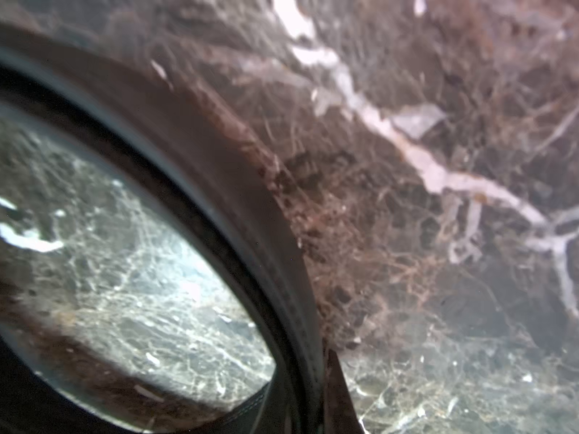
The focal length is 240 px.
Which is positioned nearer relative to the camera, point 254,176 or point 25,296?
point 254,176

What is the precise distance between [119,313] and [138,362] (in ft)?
0.080

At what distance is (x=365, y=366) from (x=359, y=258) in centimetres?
4.8

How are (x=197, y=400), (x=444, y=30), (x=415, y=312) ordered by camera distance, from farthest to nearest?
(x=197, y=400), (x=415, y=312), (x=444, y=30)

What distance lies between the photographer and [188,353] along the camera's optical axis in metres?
0.102

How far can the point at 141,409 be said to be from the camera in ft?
0.382

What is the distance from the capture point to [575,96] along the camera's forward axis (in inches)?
2.35

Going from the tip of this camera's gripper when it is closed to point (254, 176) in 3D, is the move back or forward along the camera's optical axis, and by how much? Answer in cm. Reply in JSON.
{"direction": "back", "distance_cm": 2.3}

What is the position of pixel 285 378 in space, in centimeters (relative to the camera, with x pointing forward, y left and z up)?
(6.3, 0.1, -4.0)

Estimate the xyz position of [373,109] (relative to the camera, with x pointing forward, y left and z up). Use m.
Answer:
(0.065, -0.023, 0.027)

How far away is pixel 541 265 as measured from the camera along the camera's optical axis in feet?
0.249

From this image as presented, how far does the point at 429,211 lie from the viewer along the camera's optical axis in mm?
73

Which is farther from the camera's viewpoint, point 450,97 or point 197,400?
point 197,400

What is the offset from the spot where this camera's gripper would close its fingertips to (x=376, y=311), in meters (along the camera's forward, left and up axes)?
(-0.007, -0.026, 0.020)

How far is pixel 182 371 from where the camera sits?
0.106 metres

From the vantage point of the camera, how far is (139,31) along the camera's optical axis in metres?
0.064

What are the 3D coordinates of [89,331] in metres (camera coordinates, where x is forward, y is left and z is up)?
(0.101, 0.079, -0.043)

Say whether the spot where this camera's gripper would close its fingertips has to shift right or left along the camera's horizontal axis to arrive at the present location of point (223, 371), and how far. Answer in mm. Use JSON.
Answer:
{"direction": "left", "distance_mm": 34}

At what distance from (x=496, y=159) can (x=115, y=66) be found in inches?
4.13

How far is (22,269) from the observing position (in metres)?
0.093

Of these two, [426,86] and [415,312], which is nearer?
[426,86]

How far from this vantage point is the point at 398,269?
0.081 meters

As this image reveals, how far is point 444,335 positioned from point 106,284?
12.7 centimetres

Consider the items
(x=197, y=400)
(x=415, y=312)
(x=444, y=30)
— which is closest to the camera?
(x=444, y=30)

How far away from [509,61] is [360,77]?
0.037 metres

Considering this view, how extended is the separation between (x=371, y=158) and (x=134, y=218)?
0.077 m

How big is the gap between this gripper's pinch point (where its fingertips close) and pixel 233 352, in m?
0.030
